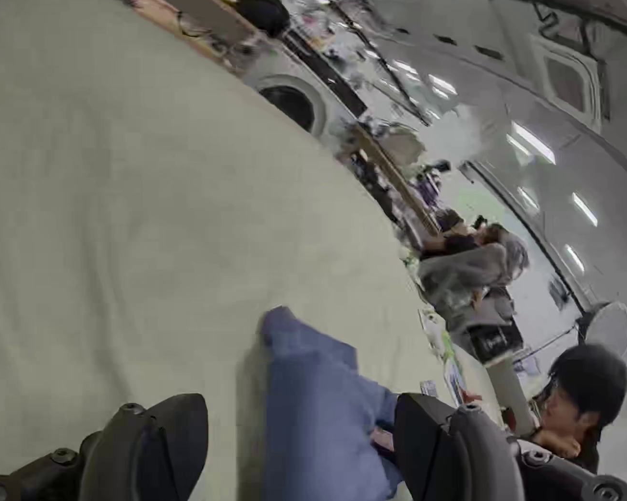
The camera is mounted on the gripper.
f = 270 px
**Question:** Measure how far the surface at (79,312) and the surface at (425,241) are from each other.
[A] 300.5 cm
[B] 168.3 cm
**Answer:** B

**Question:** I want to know how far the surface at (319,318) is from the surface at (358,86).
[A] 141.5 cm
[B] 311.0 cm
**Answer:** A

**Question:** Ranking the surface at (346,327) and the surface at (79,312) by distance from the camera, which comes out farther?
[A] the surface at (346,327)
[B] the surface at (79,312)
**Answer:** A

**Question:** How much more distant than the surface at (319,318) is the surface at (425,241)?
[A] 248.9 cm
[B] 65.2 cm
[C] 33.4 cm
[D] 127.4 cm
**Answer:** D

**Question:** What is the Euclidean distance between the surface at (346,327) and the surface at (214,356)?
[A] 69.7 cm
[B] 126.2 cm
[C] 21.3 cm
[D] 38.5 cm
**Answer:** C

**Question:** Do you think the surface at (214,356) or the surface at (358,86) is closer to the camera?
[A] the surface at (358,86)
[B] the surface at (214,356)
**Answer:** B

**Question:** Work out how far the surface at (213,395) is from the camera's viewpoint.
[A] 53.3 cm
[B] 15.3 cm
[C] 28.5 cm
**Answer:** B

